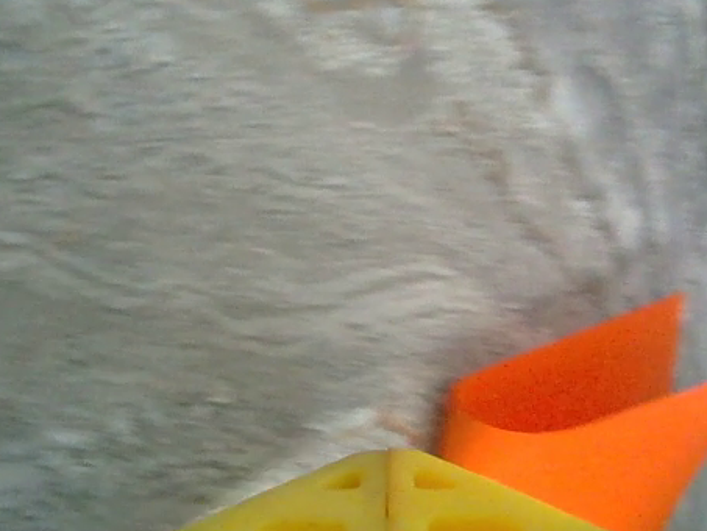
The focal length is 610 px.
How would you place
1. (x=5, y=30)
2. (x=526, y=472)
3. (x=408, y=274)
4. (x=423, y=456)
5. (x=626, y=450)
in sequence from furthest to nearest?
(x=626, y=450), (x=526, y=472), (x=408, y=274), (x=423, y=456), (x=5, y=30)

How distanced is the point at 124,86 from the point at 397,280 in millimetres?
52

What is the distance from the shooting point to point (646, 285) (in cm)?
15.5

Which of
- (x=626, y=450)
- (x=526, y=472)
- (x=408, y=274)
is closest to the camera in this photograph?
(x=408, y=274)

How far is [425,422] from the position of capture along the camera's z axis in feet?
0.381

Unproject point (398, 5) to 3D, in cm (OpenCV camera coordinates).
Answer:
(0.7, -4.0, 9.3)

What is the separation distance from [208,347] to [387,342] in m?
0.033

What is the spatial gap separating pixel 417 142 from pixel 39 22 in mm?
56

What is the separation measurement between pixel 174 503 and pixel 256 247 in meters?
0.038

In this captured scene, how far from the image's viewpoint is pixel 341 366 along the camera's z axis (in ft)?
0.331

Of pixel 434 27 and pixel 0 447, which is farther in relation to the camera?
pixel 434 27

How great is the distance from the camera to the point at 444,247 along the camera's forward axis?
0.109 meters

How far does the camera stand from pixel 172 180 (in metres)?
0.078

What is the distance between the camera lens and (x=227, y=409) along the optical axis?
0.296ft

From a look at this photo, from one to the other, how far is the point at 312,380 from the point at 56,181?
0.048m

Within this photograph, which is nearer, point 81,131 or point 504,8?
point 81,131

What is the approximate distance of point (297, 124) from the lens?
0.087 metres

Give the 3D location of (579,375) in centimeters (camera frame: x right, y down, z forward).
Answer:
(5.3, 2.6, 14.2)

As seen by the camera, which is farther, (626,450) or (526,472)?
(626,450)

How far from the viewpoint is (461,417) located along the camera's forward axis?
0.117 m

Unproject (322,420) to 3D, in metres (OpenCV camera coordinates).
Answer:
(-0.005, 0.025, 0.101)

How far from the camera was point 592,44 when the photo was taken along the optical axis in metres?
0.122

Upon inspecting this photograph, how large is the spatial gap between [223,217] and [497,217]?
55 millimetres
